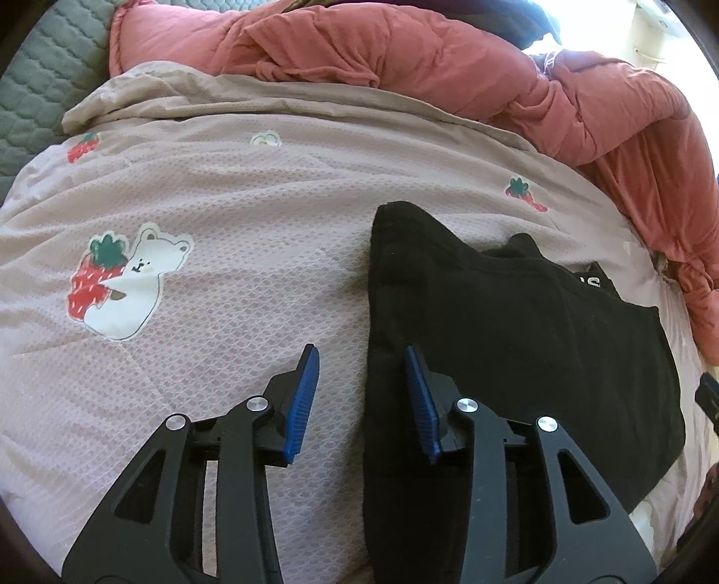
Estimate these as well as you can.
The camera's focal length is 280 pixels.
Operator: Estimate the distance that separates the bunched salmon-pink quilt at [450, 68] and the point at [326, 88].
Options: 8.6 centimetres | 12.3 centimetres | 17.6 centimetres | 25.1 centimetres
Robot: 17.6 centimetres
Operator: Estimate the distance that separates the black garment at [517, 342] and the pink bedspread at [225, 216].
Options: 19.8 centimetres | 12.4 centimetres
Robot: 19.8 centimetres
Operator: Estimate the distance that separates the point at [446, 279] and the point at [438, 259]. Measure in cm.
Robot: 1.3 centimetres.
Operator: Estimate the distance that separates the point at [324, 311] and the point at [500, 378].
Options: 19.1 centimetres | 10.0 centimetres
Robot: 10.0 centimetres
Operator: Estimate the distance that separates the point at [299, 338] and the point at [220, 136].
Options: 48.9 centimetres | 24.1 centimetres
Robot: 24.1 centimetres
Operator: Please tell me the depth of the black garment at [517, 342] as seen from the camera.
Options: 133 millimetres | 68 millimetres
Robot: 133 millimetres
